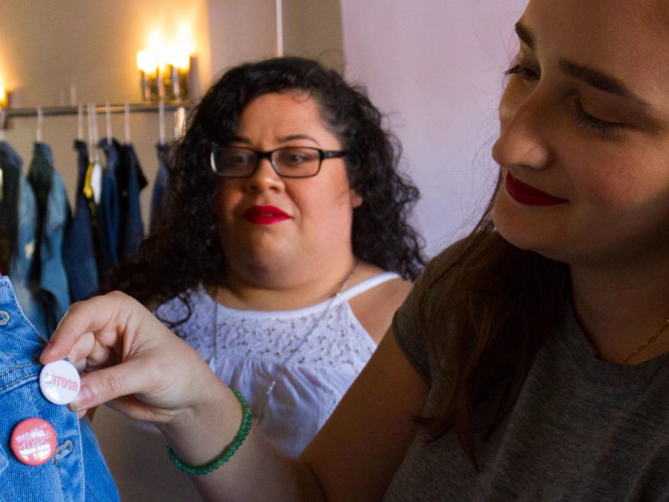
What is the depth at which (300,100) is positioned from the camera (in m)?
1.83

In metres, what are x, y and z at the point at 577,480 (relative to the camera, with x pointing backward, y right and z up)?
(-0.85, 0.24, -0.23)

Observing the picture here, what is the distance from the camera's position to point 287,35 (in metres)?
3.01

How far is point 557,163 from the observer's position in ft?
2.68

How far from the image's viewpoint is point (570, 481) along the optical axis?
0.85 metres

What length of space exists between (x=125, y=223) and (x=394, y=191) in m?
1.24

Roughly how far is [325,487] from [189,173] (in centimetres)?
93

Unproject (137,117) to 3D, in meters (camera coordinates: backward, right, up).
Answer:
(-3.73, -0.89, 0.60)

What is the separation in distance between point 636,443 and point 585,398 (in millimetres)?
90

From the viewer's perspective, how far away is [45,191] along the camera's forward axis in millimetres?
2823

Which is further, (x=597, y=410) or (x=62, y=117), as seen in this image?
(x=62, y=117)

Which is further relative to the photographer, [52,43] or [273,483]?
[52,43]

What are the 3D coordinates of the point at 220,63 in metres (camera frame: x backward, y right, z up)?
(-3.17, -0.44, 0.71)

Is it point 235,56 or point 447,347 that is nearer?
point 447,347

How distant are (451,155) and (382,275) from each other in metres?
0.73

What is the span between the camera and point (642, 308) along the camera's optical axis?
91cm

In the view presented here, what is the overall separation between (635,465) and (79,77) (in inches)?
140

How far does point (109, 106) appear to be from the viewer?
291 centimetres

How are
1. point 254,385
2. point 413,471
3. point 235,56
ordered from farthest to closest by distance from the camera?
point 235,56, point 254,385, point 413,471

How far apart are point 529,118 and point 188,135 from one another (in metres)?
1.17

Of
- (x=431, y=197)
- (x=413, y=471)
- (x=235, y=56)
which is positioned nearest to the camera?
(x=413, y=471)

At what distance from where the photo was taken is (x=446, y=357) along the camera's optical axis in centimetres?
106

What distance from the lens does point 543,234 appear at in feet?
2.74
